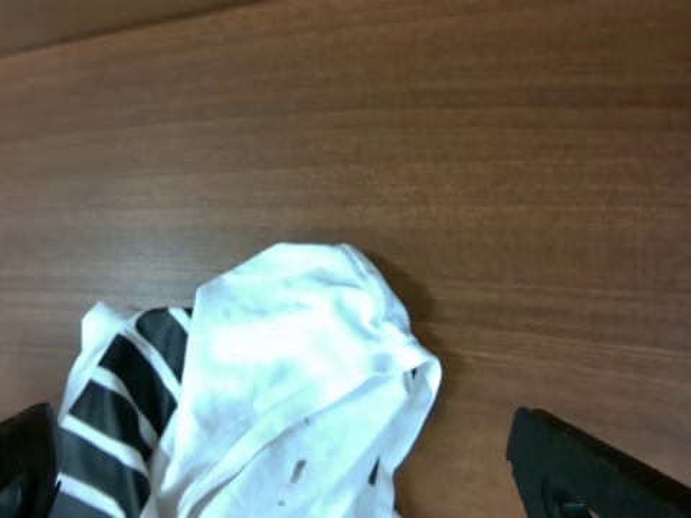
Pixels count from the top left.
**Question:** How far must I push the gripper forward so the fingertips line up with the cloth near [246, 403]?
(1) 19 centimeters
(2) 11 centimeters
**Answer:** 2

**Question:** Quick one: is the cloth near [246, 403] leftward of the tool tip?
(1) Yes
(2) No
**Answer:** 1

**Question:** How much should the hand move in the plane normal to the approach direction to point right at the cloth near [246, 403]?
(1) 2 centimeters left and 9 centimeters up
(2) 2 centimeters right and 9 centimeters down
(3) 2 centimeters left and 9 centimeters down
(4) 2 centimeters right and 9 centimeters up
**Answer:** 3

